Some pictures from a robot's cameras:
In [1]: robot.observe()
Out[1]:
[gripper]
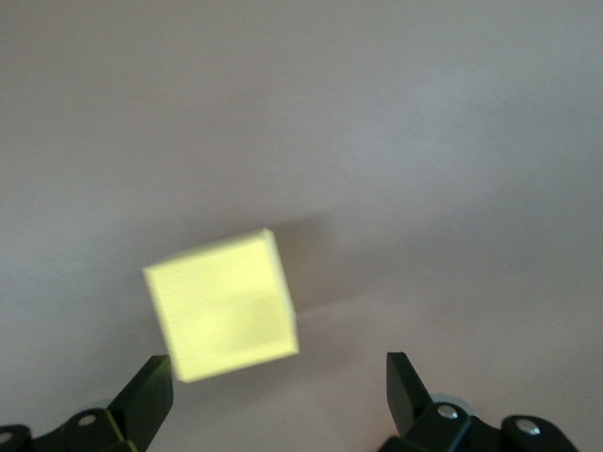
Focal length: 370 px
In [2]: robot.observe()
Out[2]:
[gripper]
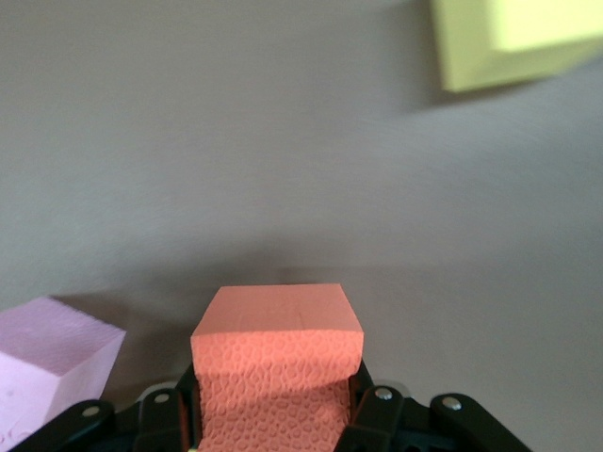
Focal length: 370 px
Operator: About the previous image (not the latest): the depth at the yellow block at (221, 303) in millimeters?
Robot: I'd estimate 180 mm.
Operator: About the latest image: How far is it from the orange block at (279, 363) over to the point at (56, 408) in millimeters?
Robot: Close to 140 mm.
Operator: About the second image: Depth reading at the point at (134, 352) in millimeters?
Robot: Roughly 236 mm.
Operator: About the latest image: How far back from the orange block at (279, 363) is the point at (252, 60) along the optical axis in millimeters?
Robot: Approximately 92 mm.
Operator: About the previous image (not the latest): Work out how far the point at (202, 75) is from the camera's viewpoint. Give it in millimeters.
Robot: Roughly 233 mm from the viewpoint.
